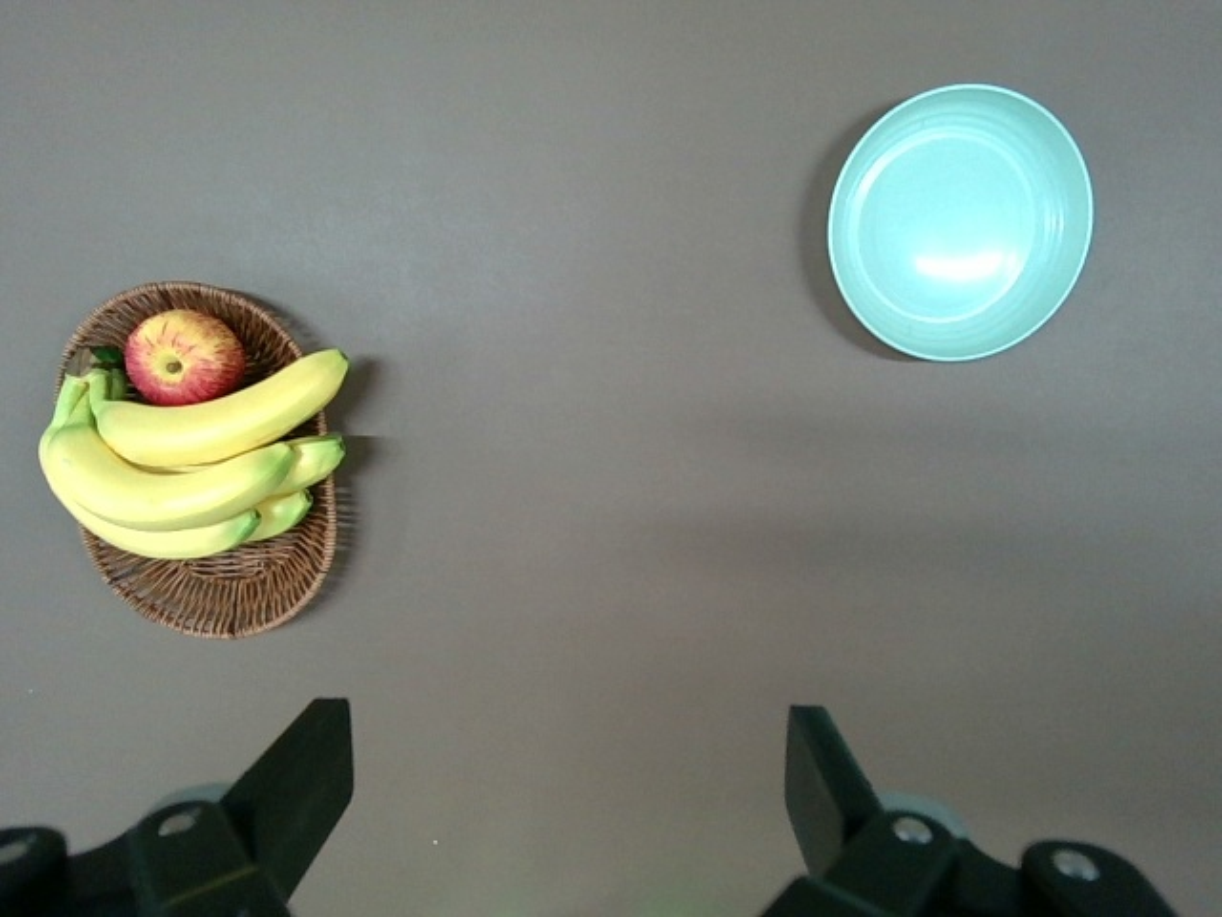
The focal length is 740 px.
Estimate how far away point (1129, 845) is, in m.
0.666
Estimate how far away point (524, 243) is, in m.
0.569
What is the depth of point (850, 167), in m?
0.542
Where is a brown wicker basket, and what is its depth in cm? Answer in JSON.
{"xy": [243, 591], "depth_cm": 60.1}
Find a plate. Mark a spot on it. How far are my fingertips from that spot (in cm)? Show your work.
Where the fingertips would meet: pixel (570, 746), depth ≈ 16.4 cm
Plate: pixel (961, 220), depth ≈ 56.5 cm
Forward = object depth - fingertip depth = 56.5 - 16.4 = 40.1 cm
Right of the fingertips ≈ 27.5 cm
Down from the fingertips ≈ -25.1 cm
Distance = √(forward² + right² + down²) = √(40.1² + 27.5² + (-25.1)²) = 54.7 cm
